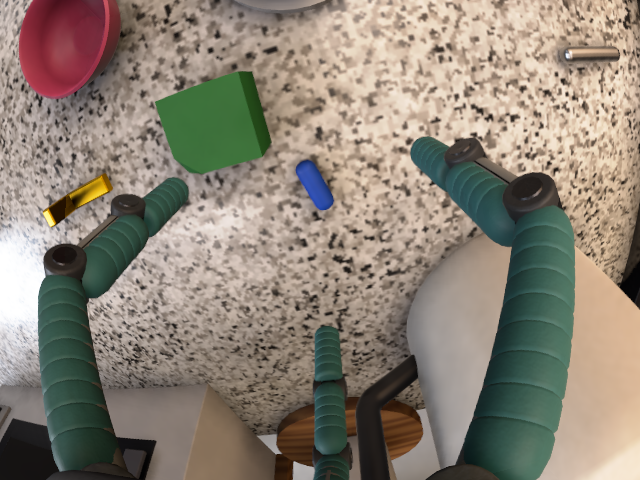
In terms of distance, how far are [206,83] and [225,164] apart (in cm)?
4.8

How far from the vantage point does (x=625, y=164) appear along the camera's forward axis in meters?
0.209

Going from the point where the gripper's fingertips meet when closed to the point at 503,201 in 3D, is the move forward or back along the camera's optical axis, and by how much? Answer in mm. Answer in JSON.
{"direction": "back", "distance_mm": 95}

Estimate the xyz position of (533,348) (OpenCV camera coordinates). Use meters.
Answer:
(0.035, 0.018, 0.044)

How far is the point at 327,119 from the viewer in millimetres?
203

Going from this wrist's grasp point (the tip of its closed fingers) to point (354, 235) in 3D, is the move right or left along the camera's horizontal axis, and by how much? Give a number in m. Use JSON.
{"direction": "right", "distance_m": 0.032}

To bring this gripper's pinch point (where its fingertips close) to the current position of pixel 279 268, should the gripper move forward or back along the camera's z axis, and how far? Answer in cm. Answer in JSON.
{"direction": "forward", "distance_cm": 9.3}

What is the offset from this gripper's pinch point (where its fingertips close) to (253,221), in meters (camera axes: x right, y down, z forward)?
(-0.043, -0.011, 0.072)

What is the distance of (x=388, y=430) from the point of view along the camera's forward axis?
0.354 m

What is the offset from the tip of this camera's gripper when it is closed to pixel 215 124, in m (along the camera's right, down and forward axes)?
(-0.051, -0.061, -0.002)

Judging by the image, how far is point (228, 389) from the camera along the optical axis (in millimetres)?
344

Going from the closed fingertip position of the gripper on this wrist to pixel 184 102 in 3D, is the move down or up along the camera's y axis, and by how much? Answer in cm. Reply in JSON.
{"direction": "up", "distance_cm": 7.3}

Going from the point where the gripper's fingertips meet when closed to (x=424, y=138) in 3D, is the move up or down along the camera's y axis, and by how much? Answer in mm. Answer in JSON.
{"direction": "up", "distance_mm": 43}

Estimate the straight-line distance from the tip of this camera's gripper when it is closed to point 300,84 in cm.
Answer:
10.0

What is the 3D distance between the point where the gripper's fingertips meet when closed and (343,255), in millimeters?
92

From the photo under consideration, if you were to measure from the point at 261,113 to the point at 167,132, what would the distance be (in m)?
0.060

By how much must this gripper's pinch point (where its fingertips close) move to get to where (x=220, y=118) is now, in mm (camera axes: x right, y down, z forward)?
(-48, -64, -3)

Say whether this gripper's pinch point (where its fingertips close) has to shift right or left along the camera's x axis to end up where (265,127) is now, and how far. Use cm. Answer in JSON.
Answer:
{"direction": "left", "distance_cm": 2.9}

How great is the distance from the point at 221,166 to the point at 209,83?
0.048 meters

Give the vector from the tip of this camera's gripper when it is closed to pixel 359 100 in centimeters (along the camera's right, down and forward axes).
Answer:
(3.2, -8.8, 3.0)
